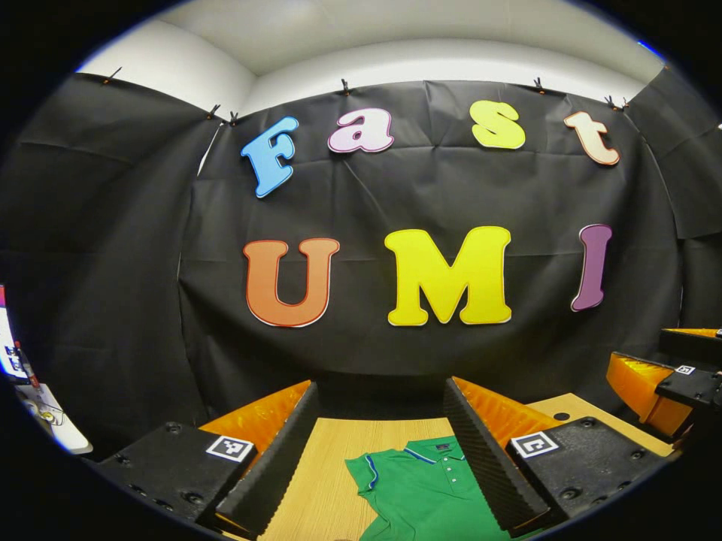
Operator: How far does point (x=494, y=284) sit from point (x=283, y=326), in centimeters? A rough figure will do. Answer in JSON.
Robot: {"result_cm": 62}
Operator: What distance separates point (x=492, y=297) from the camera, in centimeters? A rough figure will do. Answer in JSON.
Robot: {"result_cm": 57}
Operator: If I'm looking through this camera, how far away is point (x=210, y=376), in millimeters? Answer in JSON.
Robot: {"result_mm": 682}
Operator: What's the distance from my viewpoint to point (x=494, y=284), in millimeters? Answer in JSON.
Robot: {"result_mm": 569}
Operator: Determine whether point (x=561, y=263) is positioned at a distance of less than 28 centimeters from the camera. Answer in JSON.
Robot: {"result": false}
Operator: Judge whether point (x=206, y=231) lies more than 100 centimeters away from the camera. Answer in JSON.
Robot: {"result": false}
